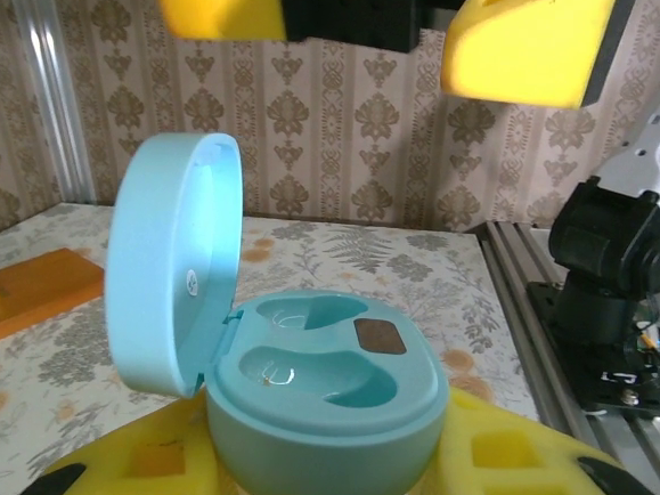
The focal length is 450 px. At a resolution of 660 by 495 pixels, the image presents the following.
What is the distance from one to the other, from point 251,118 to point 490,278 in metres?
0.441

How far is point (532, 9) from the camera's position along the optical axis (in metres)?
0.089

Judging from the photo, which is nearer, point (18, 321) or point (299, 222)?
point (18, 321)

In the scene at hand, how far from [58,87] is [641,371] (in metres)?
0.880

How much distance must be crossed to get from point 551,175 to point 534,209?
0.191 feet

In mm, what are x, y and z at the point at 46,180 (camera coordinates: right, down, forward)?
(-491, -115, 753)

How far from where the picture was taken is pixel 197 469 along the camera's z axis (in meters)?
0.060

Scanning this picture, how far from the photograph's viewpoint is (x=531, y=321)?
1.543ft

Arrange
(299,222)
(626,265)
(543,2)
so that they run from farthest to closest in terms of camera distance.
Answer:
(299,222) > (626,265) > (543,2)

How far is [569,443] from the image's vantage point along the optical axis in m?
0.065

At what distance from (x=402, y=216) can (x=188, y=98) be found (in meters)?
0.401

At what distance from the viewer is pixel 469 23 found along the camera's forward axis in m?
0.090

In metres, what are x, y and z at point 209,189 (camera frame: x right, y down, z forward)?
(-0.025, -0.012, 0.093)

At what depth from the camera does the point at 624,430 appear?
342 millimetres

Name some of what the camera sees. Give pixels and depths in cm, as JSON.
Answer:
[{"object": "open teal charging case", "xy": [330, 430], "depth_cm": 5.6}]

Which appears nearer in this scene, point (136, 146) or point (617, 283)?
point (617, 283)

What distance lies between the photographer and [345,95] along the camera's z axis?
0.676 m

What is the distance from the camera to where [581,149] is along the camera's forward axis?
659mm
